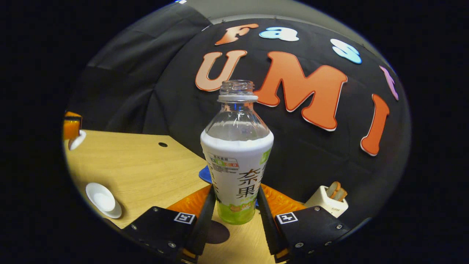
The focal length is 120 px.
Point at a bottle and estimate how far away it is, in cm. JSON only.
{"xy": [236, 136], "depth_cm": 7.5}
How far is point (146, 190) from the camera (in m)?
0.220
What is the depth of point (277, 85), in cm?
37.9
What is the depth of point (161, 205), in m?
0.200
